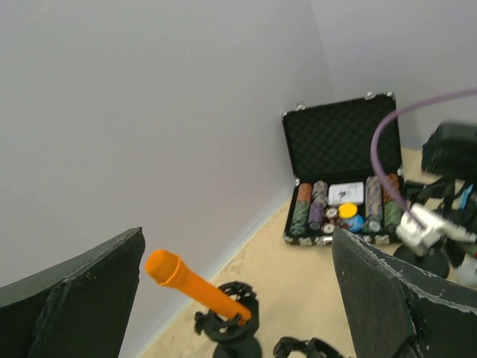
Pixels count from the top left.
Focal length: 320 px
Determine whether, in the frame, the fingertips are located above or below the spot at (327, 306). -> above
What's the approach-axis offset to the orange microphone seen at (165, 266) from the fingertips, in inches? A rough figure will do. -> 5 in
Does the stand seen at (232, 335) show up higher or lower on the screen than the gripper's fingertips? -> lower
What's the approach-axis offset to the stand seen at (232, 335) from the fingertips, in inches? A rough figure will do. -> 3 in
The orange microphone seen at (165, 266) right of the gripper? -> no
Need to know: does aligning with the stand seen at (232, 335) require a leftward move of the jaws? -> yes
